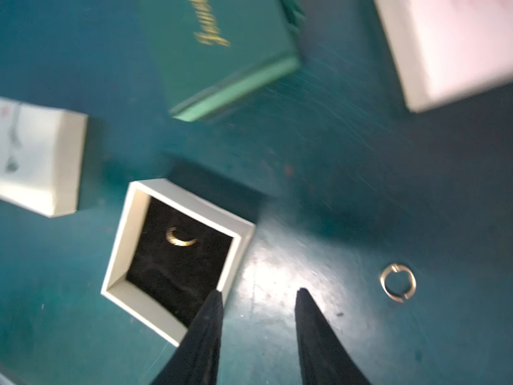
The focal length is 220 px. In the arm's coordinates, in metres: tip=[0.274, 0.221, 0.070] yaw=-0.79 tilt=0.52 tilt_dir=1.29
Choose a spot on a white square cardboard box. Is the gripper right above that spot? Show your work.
White square cardboard box: at (465, 46)
Going straight down, the gripper lands at: (284, 259)
Offset right in the picture ≈ 0.084 m
Offset up in the picture ≈ 0.109 m
Picture right, in the arm's axes = (cos(yaw), sin(yaw)) = (cos(-0.79), sin(-0.79)) = (0.704, -0.710)
Picture up, in the arm's axes = (-sin(yaw), cos(yaw)) = (0.710, 0.704)
Move = offset right × picture right + offset up × picture up = 0.084 × (0.704, -0.710) + 0.109 × (0.710, 0.704) = (0.137, 0.017) m
New position = tip + move = (0.274, 0.221) + (0.137, 0.017) = (0.411, 0.238) m
Distance to move = √(0.137² + 0.017²) = 0.138 m
Lined up (within 0.02 m)? 0.138 ≥ 0.02, so no
